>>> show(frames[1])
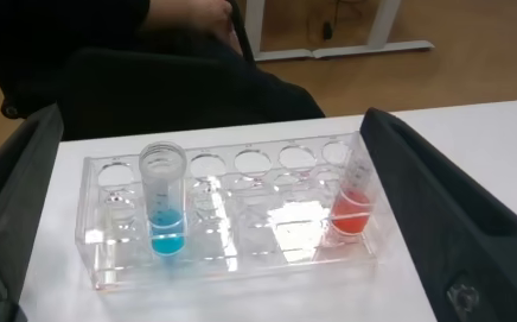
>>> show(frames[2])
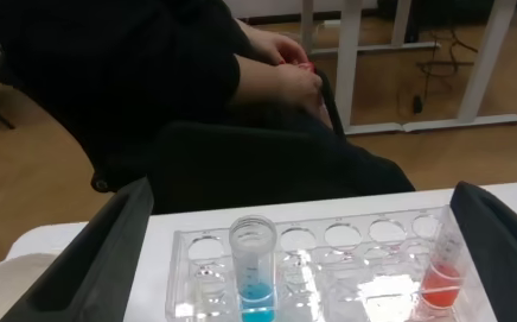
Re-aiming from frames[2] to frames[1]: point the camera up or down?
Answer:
down
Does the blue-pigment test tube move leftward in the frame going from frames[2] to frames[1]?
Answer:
yes
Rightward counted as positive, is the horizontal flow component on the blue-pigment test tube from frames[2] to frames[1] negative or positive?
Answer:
negative
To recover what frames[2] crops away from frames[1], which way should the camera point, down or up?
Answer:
down
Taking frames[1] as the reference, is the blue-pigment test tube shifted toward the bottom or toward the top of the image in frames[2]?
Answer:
toward the bottom
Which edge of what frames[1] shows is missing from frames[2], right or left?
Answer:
right
